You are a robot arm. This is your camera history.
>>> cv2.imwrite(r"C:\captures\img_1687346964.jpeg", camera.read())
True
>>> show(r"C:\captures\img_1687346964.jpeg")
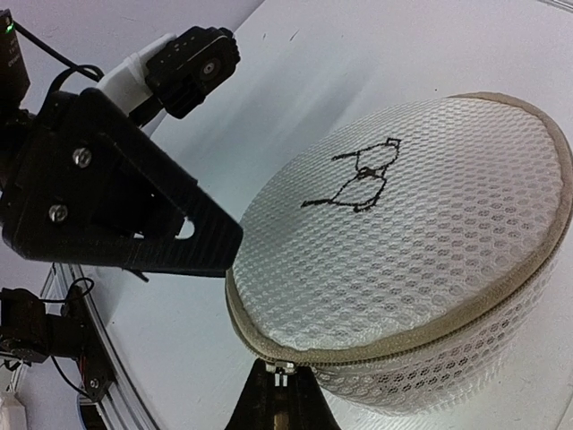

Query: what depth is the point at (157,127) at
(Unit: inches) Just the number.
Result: 19.7
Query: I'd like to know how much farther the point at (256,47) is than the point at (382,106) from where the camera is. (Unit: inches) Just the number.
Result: 5.8
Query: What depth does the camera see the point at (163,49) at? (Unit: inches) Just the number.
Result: 5.7
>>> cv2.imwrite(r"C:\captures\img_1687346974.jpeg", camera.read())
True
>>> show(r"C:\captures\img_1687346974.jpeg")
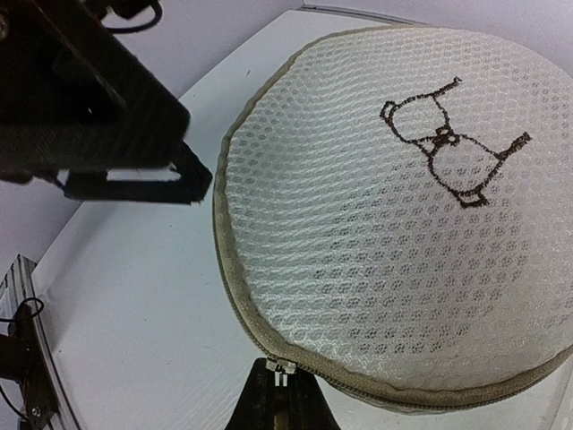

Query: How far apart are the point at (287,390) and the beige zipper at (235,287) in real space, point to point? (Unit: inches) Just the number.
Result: 1.3
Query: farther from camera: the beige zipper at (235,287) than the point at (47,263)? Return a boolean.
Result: false
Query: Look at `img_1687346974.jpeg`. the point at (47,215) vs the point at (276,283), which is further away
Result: point at (47,215)
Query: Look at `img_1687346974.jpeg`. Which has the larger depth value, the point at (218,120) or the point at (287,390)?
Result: point at (218,120)
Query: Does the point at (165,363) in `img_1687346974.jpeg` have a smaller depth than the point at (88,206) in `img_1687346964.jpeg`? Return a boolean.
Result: false
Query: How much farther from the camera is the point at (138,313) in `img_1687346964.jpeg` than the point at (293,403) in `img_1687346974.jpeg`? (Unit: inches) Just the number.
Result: 11.5
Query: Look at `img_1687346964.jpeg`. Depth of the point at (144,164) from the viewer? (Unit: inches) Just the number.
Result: 3.7
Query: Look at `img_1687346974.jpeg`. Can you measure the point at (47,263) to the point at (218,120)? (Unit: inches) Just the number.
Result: 14.7
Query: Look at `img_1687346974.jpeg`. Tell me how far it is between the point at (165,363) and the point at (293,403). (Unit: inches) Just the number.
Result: 9.7
